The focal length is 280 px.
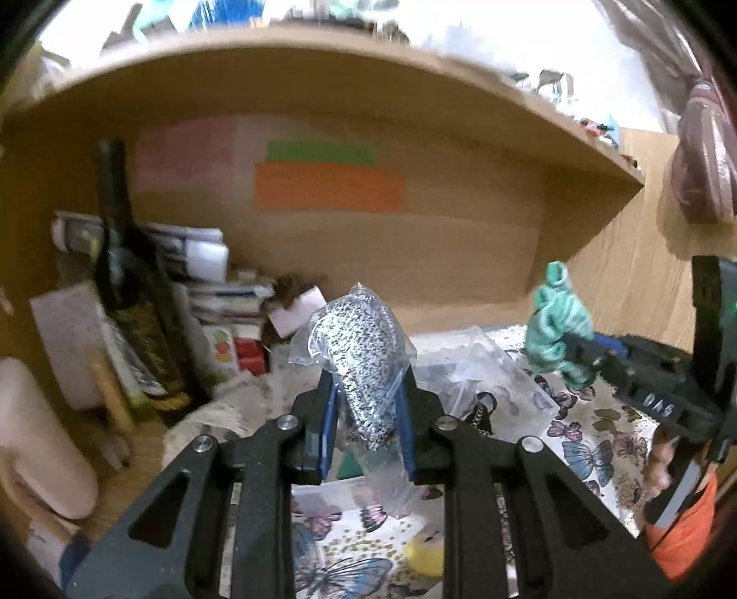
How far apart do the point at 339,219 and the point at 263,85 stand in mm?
217

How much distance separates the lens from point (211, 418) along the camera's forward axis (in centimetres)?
20.2

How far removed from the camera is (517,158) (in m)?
0.405

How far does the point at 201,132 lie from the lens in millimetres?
269

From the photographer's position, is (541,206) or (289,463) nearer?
(289,463)

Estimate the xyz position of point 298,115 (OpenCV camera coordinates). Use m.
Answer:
(-0.088, -0.233, 0.297)

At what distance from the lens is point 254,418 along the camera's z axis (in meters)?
0.233

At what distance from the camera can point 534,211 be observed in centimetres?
46.6

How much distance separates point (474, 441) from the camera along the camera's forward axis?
0.068m

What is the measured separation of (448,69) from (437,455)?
0.699ft

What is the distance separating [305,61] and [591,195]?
482 mm

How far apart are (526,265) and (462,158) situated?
10.37 inches

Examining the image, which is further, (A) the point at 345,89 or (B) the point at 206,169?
(B) the point at 206,169

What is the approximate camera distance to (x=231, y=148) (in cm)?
29.4

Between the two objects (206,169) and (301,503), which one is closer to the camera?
(301,503)

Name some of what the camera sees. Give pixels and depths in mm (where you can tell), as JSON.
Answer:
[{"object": "dark wine bottle", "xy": [125, 286], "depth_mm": 157}, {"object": "butterfly cloth", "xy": [594, 443]}, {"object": "clear plastic bin", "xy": [502, 383]}, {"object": "clear plastic bag", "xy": [364, 364]}, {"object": "shelf", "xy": [323, 65], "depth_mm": 145}, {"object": "white roll", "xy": [42, 443]}]

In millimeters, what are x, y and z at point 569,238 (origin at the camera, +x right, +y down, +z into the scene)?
(371, -112, 421)

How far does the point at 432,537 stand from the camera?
6.60 inches
